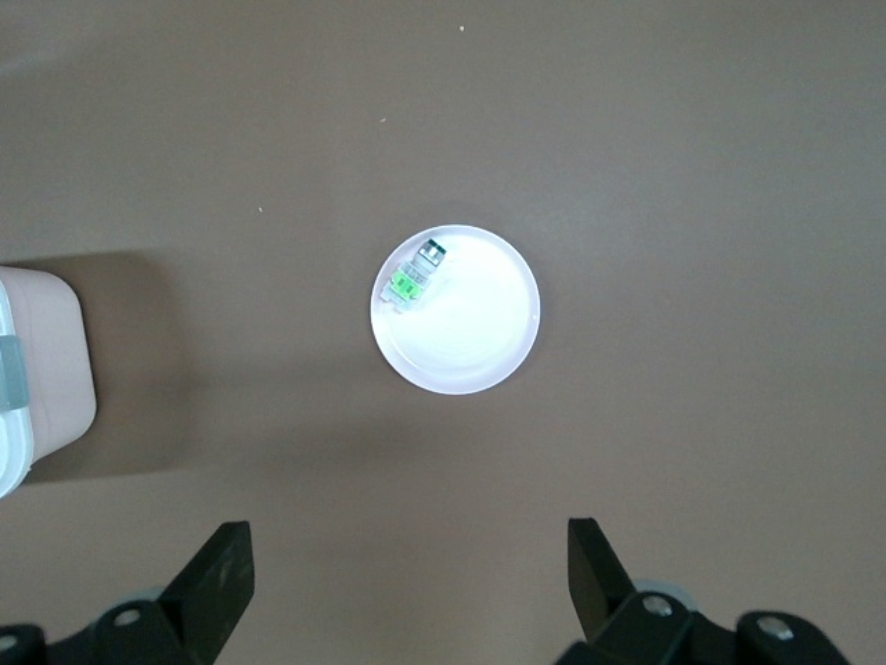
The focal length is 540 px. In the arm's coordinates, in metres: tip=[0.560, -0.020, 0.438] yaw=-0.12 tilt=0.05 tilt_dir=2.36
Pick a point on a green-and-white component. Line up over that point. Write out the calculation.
Green-and-white component: pixel (414, 276)
Going straight down, the gripper lands at: (450, 355)
Error right in the image ≈ -0.036 m
Error up in the image ≈ 0.087 m
Image right, in the arm's axes = (cos(yaw), sin(yaw)) = (cos(-0.12), sin(-0.12)) = (0.993, -0.120)
Image up, in the arm's axes = (-sin(yaw), cos(yaw)) = (0.120, 0.993)
Move = error right × image right + error up × image up = -0.036 × (0.993, -0.120) + 0.087 × (0.120, 0.993) = (-0.025, 0.091) m
Goal = tip + move = (0.560, -0.020) + (-0.025, 0.091) = (0.535, 0.071) m
Distance to move = √((-0.025)² + 0.091²) = 0.094 m
Lined up to begin with (within 0.02 m)? 0.094 ≥ 0.02, so no
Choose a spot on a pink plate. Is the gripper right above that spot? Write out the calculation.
Pink plate: pixel (471, 341)
Going straight down, the gripper lands at: (450, 355)
Error right in the image ≈ 0.023 m
Error up in the image ≈ 0.015 m
Image right, in the arm's axes = (cos(yaw), sin(yaw)) = (cos(-0.12), sin(-0.12)) = (0.993, -0.120)
Image up, in the arm's axes = (-sin(yaw), cos(yaw)) = (0.120, 0.993)
Move = error right × image right + error up × image up = 0.023 × (0.993, -0.120) + 0.015 × (0.120, 0.993) = (0.025, 0.012) m
Goal = tip + move = (0.560, -0.020) + (0.025, 0.012) = (0.585, -0.008) m
Distance to move = √(0.025² + 0.012²) = 0.028 m
Lined up (within 0.02 m)? 0.028 ≥ 0.02, so no
